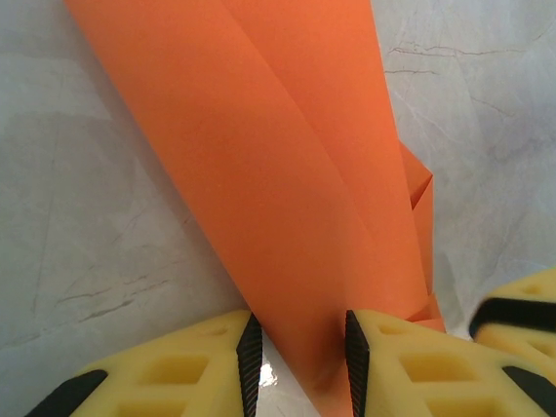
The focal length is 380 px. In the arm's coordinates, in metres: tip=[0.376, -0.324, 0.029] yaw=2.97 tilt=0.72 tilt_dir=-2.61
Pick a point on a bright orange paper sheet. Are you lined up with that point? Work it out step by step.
Bright orange paper sheet: pixel (245, 70)
Where the gripper would land, going straight down: (303, 329)
Error right in the picture ≈ -0.017 m
Error up in the picture ≈ 0.058 m
Picture right, in the arm's axes = (cos(yaw), sin(yaw)) = (cos(2.97), sin(2.97)) = (-0.985, 0.171)
Picture up, in the arm's axes = (-sin(yaw), cos(yaw)) = (-0.171, -0.985)
Move = error right × picture right + error up × picture up = -0.017 × (-0.985, 0.171) + 0.058 × (-0.171, -0.985) = (0.007, -0.060) m
New position = tip + move = (0.376, -0.324) + (0.007, -0.060) = (0.383, -0.384) m
Distance to move = √(0.007² + (-0.060)²) = 0.060 m
Lined up (within 0.02 m)? 0.060 ≥ 0.02, so no
